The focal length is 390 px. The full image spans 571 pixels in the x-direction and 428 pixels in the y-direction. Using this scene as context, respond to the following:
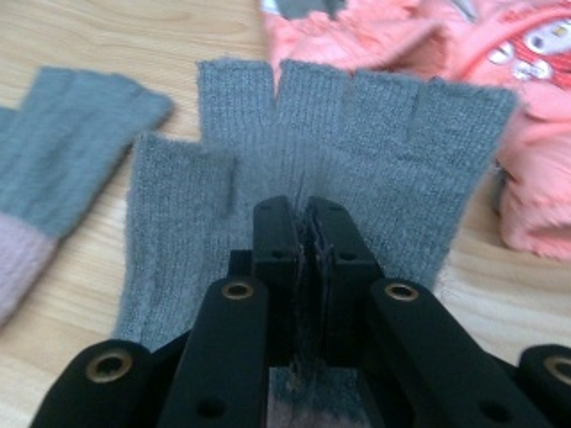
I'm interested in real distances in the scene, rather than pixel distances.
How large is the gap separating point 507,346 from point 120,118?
0.218 metres

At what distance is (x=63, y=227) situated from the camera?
0.177 metres

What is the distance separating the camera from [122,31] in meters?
0.260

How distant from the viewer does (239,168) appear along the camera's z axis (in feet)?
0.395

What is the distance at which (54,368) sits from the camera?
6.22 inches

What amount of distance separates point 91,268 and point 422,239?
0.147 meters

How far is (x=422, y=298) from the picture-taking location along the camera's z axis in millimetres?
70

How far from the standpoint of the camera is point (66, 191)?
0.185 meters

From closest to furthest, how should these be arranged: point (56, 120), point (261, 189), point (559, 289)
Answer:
point (261, 189)
point (559, 289)
point (56, 120)

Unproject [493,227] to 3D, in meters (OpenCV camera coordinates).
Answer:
(0.101, 0.007, 0.197)

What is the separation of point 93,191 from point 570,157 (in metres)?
0.211

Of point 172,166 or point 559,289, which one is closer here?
point 172,166

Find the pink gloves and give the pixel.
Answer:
(559, 107)

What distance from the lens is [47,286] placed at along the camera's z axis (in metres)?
0.174

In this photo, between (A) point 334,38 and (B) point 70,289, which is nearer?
(B) point 70,289

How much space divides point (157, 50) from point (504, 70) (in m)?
0.203

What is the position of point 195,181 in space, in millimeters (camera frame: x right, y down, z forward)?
(-27, -10, 115)

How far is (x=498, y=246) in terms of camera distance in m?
0.192
